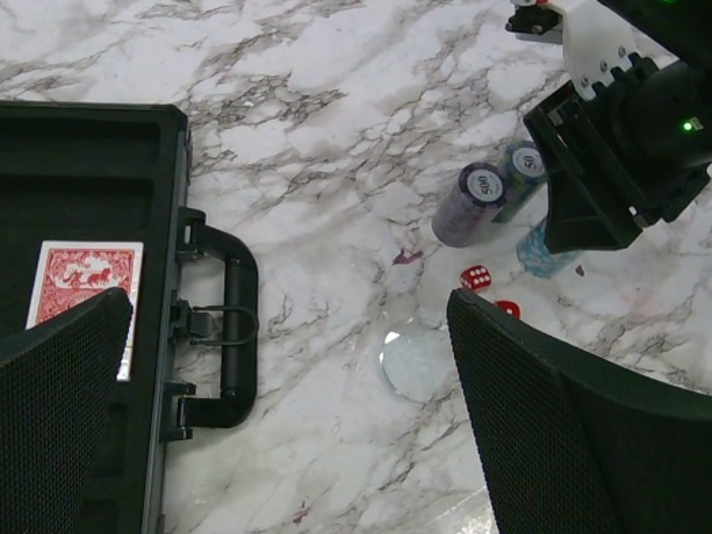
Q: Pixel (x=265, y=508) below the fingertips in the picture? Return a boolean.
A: True.
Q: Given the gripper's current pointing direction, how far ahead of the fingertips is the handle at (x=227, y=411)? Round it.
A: 0.05 m.
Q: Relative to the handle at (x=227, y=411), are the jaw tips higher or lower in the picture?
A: Higher.
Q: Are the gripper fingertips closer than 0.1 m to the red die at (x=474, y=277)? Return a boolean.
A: False
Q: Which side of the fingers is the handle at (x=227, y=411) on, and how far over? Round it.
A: Left by 0.05 m.
